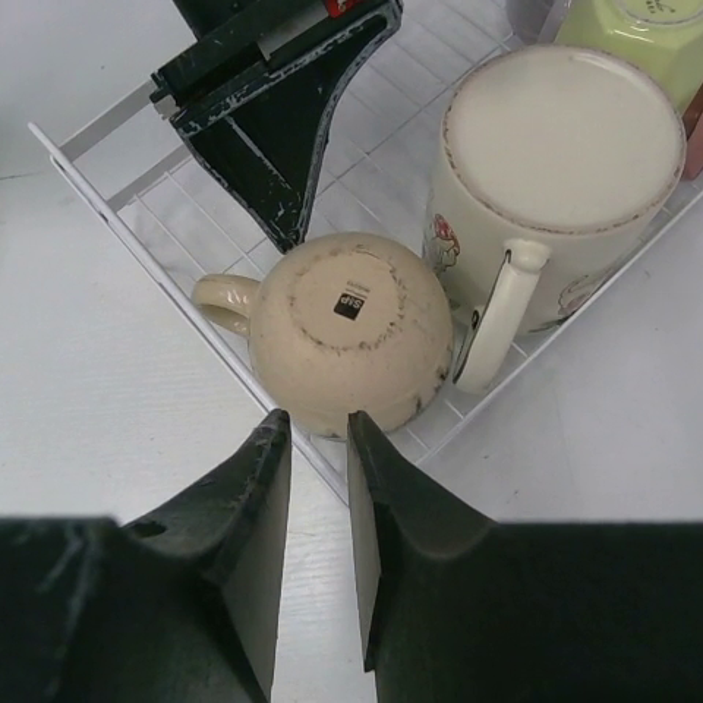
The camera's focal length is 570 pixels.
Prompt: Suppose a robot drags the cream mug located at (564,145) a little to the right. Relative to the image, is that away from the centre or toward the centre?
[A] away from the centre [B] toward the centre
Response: [A] away from the centre

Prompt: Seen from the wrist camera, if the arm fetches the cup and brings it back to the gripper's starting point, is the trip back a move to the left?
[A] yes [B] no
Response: [A] yes

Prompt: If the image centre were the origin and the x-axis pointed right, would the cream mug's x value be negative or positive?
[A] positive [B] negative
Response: [A] positive

